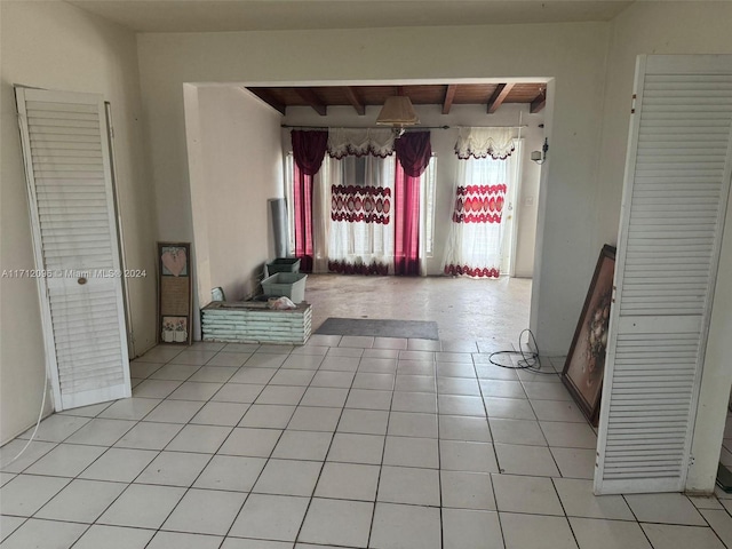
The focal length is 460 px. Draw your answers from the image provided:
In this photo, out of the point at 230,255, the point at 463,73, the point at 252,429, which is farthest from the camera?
the point at 230,255

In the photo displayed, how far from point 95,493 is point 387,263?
543cm

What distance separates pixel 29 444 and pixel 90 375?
491 millimetres

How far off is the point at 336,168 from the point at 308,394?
4562 mm

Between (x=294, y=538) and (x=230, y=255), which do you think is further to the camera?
(x=230, y=255)

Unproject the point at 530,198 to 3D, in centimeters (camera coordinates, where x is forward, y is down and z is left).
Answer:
(682, -113, -244)

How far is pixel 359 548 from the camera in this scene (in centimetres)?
177

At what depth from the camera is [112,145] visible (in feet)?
10.8

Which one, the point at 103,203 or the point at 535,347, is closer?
the point at 103,203

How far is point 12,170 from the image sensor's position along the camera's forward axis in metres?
2.48

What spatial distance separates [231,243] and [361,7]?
114 inches

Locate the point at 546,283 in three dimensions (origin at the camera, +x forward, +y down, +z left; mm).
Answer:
(3605, 67, -1415)

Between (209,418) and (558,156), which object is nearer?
(209,418)

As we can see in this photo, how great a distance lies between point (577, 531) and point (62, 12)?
3.92 m

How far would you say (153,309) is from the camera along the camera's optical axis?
3.89 m

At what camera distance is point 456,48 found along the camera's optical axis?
3369mm

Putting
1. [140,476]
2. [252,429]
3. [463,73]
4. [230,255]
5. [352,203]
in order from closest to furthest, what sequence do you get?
1. [140,476]
2. [252,429]
3. [463,73]
4. [230,255]
5. [352,203]

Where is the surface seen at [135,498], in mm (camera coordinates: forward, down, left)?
(2055, 1001, 1031)

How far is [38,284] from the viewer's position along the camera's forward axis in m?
2.62

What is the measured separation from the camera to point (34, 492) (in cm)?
209

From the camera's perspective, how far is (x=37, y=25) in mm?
2621

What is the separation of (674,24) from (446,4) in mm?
1275

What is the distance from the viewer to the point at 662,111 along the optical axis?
1769 mm
